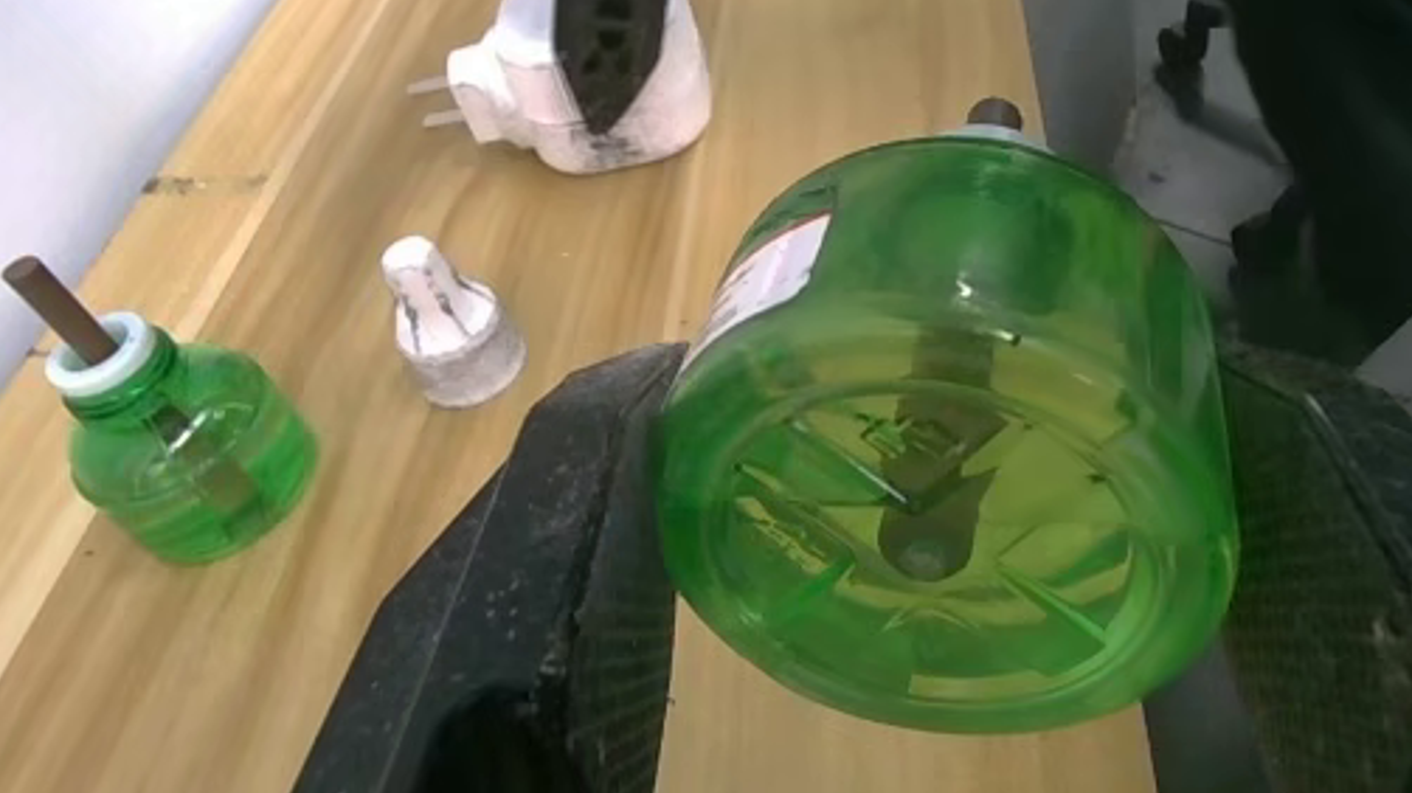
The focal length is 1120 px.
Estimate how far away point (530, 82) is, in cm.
31.1
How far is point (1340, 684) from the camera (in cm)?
6.8
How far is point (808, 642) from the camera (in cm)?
9.0
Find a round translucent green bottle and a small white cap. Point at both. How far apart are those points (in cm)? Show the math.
Round translucent green bottle: at (946, 468), depth ≈ 7.9 cm
Small white cap: at (459, 341), depth ≈ 26.5 cm
Difference across the image ≈ 9.6 cm
Depth difference = 26.5 − 7.9 = 18.6 cm
Distance = √(difference across the image² + depth difference²) = √(9.6² + 18.6²) = 20.9 cm
